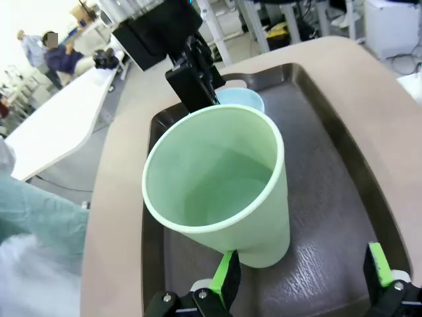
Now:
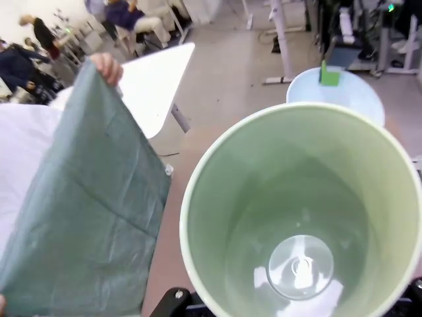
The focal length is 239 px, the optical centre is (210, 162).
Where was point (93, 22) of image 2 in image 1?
[38, 76]
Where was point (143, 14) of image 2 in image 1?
[82, 55]
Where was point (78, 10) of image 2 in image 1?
[21, 65]
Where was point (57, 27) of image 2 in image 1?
[3, 86]
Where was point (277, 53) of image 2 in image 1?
[221, 61]
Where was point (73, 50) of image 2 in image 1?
[23, 108]
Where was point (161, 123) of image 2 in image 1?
[91, 126]
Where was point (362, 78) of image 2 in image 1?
hidden
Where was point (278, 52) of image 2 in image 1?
[221, 59]
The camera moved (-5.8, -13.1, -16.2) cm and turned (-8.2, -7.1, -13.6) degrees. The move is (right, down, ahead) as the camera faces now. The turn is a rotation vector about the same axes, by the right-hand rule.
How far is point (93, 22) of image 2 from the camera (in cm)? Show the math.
In image 1: (38, 76)
Lens distortion: too large to triangulate
Depth ~ 464.4 cm
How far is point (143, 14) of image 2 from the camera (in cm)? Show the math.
In image 1: (82, 55)
Lens distortion: too large to triangulate
Depth ~ 291.2 cm
